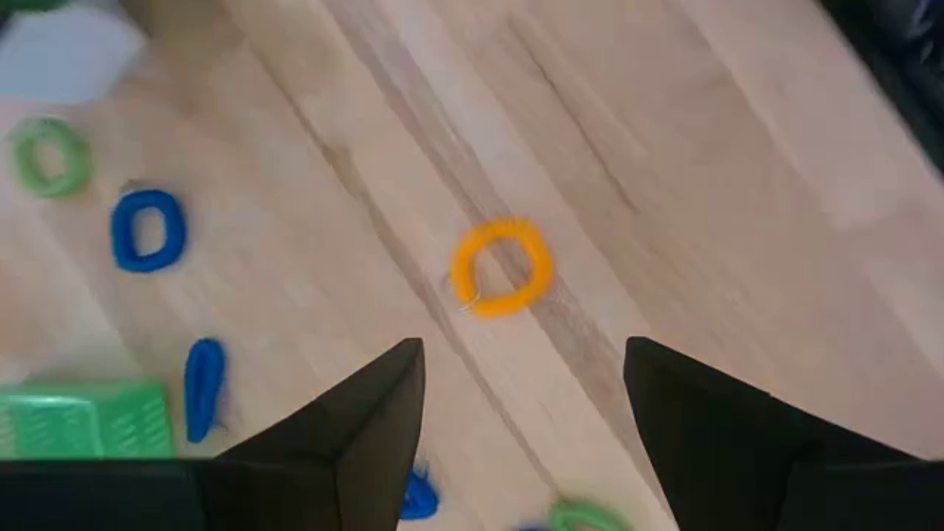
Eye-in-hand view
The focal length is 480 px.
If x runs from the photo's left edge rightward, is the blue keychain near <142, 199>'s x minus the orange keychain near <512, 229>'s x negative?
Answer: yes
To make the centring error on the blue keychain near <142, 199> worse, should the camera be rotated left or right?
Answer: right
